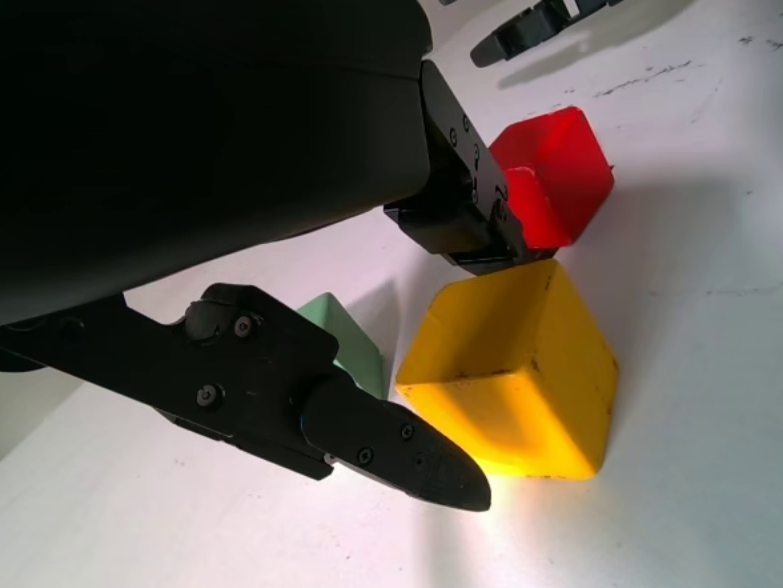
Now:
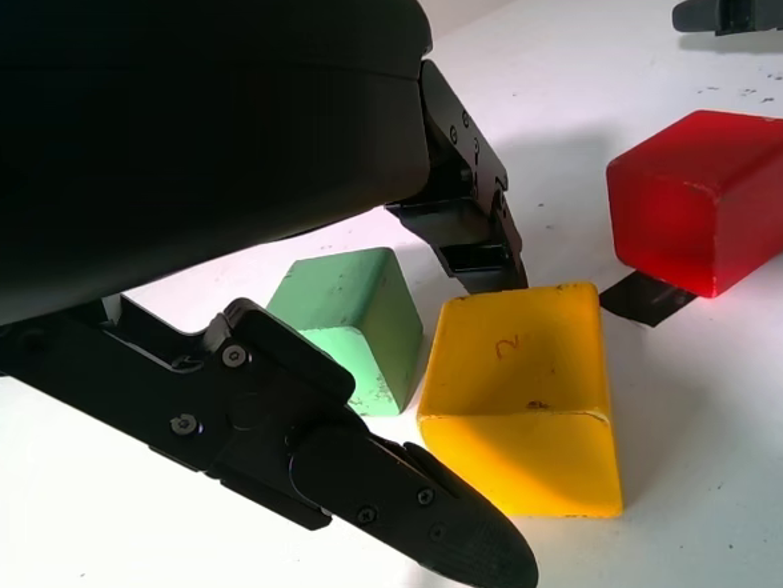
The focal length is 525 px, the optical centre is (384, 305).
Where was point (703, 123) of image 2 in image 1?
[514, 129]
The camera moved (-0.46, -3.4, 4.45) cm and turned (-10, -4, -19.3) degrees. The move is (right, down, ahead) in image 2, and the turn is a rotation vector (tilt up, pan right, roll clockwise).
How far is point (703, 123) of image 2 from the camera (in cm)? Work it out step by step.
Match in image 1: (514, 129)
Lens distortion: small
With the camera's turn undone = (514, 129) rotated by (10, 4, 19.3) degrees = (636, 82)
Shift in x = 636 − 703 = -67 px
Pixels from centre = 636 − 384 = 252 px
Depth = (focal length × move right − pixels from centre × move ahead) / shift = (525 × (-0.46) − 252 × 4.45) / (-67) = (-241.5 − 1121.4) / (-67) = -1362.9 / (-67) = 20.3 cm
